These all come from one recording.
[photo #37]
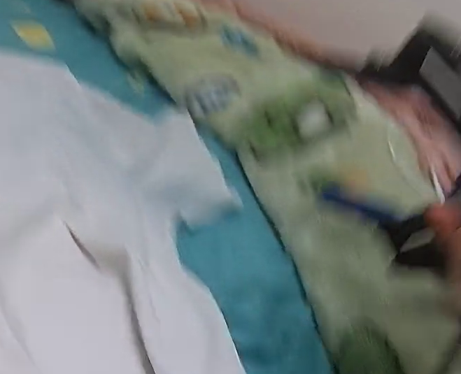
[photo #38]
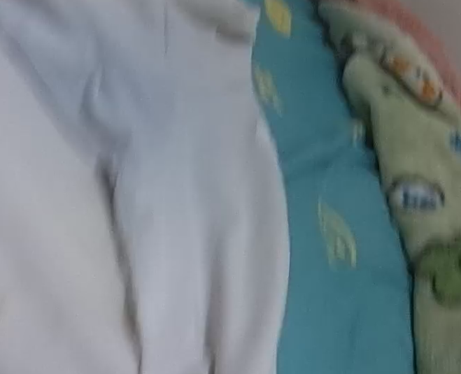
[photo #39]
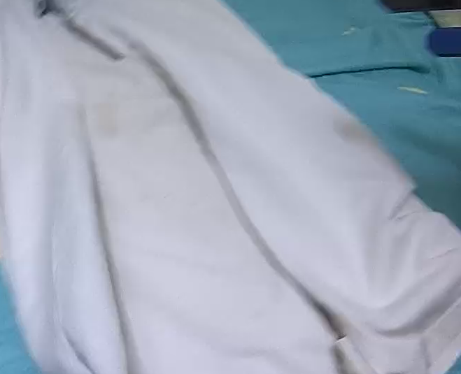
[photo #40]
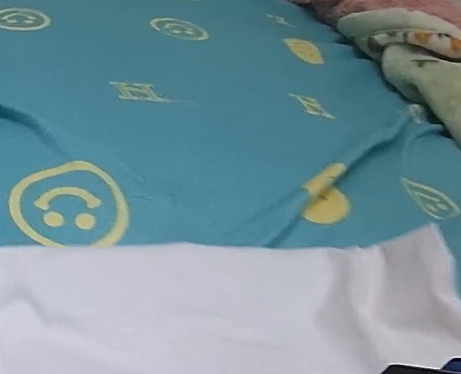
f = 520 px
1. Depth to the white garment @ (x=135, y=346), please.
0.194 m
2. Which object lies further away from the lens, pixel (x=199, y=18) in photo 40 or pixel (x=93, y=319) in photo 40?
Pixel (x=199, y=18) in photo 40
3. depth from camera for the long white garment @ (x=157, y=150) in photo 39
0.349 m
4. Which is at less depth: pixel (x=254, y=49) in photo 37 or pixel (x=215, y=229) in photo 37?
Pixel (x=215, y=229) in photo 37
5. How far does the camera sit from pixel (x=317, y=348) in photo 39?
0.278 m
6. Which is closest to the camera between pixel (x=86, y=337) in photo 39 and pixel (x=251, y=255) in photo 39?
Pixel (x=86, y=337) in photo 39
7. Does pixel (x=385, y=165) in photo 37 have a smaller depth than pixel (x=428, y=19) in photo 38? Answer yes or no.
Yes
